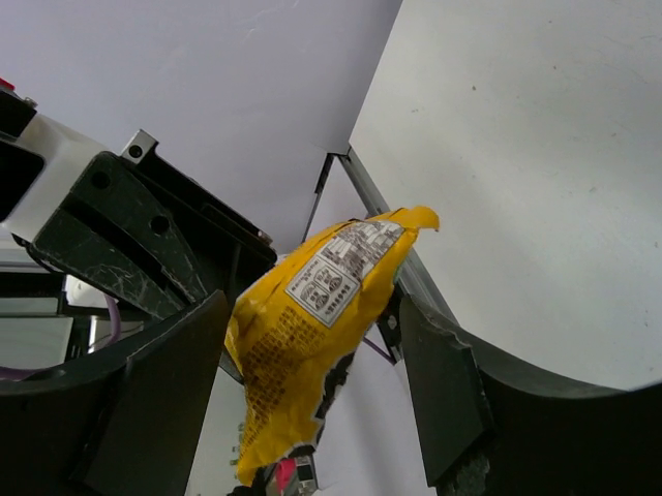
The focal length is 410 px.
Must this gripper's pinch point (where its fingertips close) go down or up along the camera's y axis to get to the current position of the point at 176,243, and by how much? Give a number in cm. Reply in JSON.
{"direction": "up", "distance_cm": 2.1}

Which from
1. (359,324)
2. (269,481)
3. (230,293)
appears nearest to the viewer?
(359,324)

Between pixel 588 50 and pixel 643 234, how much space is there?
0.550 feet

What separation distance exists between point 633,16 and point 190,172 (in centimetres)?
67.6

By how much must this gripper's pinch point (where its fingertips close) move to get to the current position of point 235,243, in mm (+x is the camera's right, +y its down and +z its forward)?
(-45, -22, 66)

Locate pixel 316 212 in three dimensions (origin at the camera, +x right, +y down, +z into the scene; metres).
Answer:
(-0.034, -0.092, 0.898)

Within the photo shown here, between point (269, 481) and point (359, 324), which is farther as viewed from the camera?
point (269, 481)

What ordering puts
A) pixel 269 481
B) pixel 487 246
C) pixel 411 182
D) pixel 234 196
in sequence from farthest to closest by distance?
pixel 269 481 → pixel 234 196 → pixel 411 182 → pixel 487 246

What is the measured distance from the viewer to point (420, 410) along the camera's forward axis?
0.119 metres

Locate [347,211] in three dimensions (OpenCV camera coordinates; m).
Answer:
(0.029, -0.080, 0.754)

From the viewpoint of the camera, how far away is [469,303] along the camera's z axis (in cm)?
45.9

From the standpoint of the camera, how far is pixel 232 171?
790mm

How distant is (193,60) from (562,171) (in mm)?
559

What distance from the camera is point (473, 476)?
0.254 feet

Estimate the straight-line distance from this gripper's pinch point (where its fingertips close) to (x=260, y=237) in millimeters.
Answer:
92

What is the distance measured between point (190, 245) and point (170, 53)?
544 mm

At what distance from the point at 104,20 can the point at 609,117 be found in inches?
25.16

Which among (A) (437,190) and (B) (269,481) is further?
(B) (269,481)

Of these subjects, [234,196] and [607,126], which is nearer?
[607,126]

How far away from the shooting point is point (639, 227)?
0.301 metres

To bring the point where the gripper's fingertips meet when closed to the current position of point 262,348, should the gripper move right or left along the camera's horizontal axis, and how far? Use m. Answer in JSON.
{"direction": "left", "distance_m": 0.019}

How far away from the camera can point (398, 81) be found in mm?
620

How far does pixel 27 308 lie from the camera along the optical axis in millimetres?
2321

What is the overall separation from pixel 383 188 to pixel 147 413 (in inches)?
23.22

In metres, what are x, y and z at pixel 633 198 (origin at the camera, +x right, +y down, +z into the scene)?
(0.231, -0.042, 0.306)

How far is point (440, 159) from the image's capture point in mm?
519

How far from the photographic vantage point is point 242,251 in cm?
21.8
